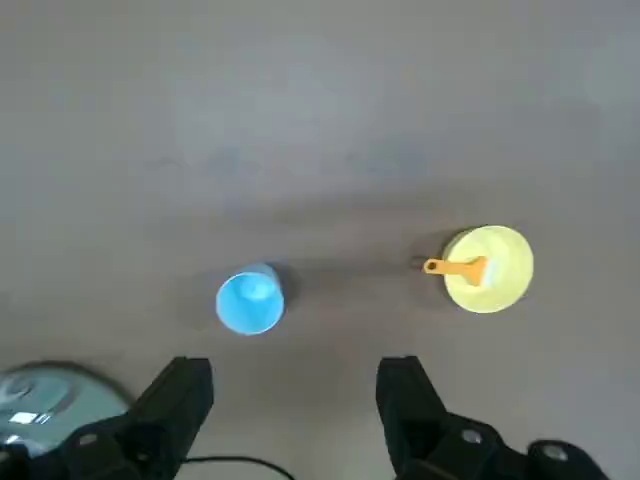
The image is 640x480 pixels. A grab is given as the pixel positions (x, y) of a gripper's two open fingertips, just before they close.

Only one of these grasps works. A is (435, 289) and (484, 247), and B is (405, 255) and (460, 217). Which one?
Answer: A

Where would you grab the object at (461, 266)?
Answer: [[447, 302], [483, 247]]

